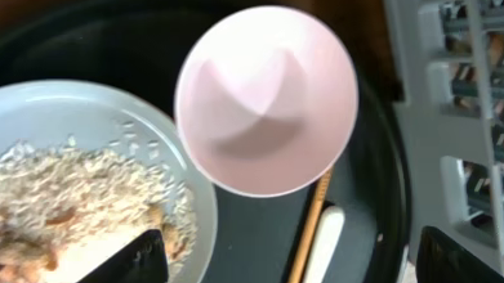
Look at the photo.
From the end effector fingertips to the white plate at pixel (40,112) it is 21.7 cm.
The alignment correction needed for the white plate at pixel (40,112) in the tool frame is 15.2 cm left and 4.3 cm down.
